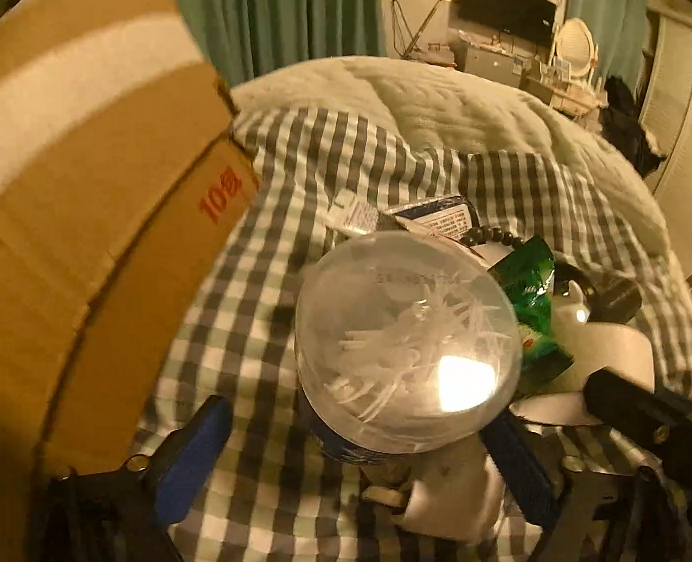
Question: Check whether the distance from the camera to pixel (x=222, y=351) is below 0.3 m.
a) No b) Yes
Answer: b

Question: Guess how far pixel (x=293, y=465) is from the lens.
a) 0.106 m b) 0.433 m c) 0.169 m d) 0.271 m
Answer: a

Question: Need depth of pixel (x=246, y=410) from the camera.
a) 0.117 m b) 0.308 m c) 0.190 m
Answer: a

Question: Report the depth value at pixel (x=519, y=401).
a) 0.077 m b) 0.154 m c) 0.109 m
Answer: c

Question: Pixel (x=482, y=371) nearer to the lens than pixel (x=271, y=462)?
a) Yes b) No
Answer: a

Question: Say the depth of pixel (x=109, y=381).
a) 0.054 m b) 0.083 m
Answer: b

